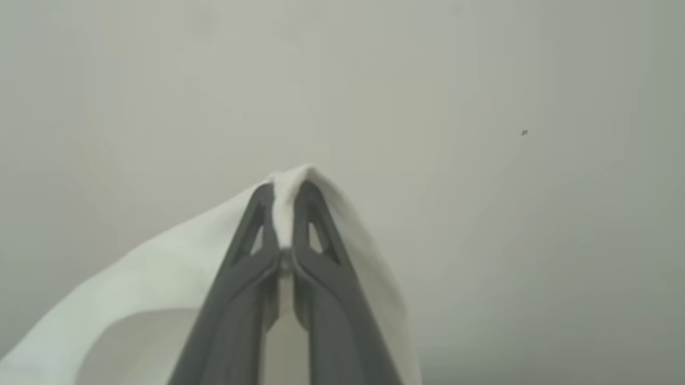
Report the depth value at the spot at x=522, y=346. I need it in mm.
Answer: 534
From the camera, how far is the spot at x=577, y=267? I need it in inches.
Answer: 20.1
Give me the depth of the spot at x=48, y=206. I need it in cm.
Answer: 46.9
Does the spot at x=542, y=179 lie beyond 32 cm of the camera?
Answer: yes
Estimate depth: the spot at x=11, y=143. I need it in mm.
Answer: 449
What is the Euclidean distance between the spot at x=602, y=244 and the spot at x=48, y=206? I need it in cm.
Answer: 60.7
